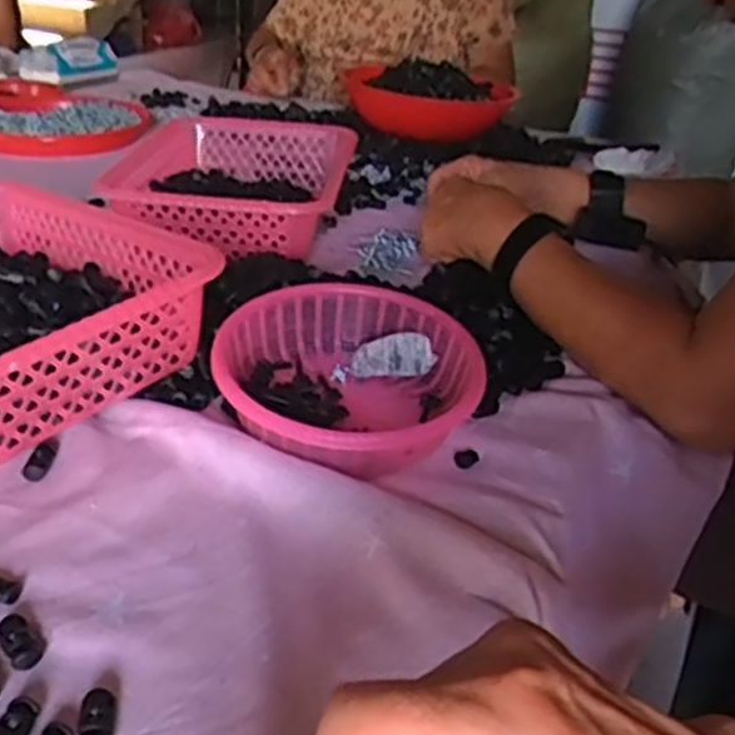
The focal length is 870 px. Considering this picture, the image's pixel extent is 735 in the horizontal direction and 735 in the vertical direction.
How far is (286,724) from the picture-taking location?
0.366 m

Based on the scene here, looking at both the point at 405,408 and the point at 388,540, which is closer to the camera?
the point at 388,540

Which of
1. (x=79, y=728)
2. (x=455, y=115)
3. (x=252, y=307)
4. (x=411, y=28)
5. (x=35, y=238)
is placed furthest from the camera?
(x=411, y=28)

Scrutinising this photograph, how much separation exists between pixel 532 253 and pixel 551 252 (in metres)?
0.019

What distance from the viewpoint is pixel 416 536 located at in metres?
0.455

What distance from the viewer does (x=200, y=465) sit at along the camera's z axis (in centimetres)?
51.2

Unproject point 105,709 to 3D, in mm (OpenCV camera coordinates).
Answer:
(-109, 142, 359)

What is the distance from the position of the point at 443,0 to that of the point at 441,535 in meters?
1.108

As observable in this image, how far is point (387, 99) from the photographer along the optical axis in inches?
41.66

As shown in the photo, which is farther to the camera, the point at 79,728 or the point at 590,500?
the point at 590,500

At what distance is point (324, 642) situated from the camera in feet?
1.338

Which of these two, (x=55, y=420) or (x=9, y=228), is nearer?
(x=55, y=420)

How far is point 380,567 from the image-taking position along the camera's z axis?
0.444 metres

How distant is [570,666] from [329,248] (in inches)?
24.84

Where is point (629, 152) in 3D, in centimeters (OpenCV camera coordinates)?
(32.3, -26.6, 108.9)

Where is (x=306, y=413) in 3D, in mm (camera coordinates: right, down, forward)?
(-39, 30, 560)

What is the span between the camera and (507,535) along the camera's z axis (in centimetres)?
47.4

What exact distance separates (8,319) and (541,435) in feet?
1.138

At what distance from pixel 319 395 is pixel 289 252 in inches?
8.61

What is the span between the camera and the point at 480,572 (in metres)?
0.440

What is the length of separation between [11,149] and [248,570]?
767 mm

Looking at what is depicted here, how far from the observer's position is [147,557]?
1.466ft

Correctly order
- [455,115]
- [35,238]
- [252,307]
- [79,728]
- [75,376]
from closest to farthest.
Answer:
[79,728]
[75,376]
[252,307]
[35,238]
[455,115]
